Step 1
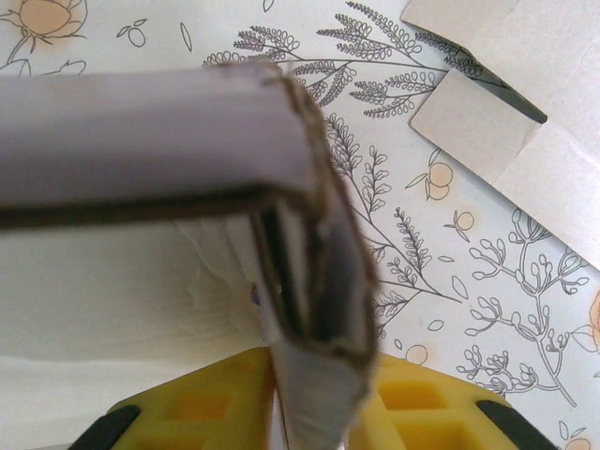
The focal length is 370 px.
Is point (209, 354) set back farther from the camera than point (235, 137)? yes
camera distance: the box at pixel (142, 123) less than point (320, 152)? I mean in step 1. yes
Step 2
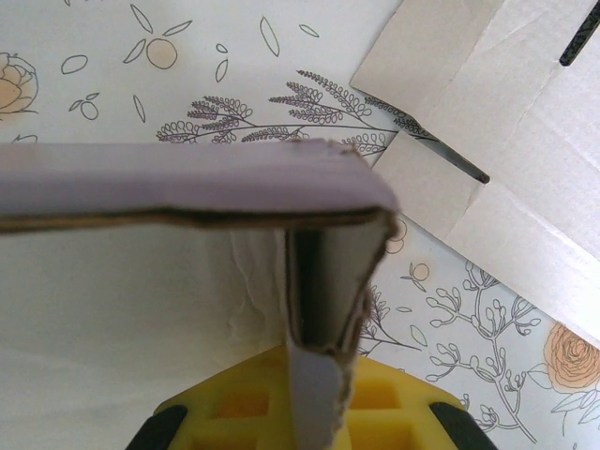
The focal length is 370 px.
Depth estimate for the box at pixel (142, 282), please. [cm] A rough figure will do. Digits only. 11
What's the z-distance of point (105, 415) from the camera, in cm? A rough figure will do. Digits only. 12
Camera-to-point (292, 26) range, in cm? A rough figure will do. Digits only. 12
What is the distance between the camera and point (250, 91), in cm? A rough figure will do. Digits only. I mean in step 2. 12
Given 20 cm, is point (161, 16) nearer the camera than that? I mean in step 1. yes
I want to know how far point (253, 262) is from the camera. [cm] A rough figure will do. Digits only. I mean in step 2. 12
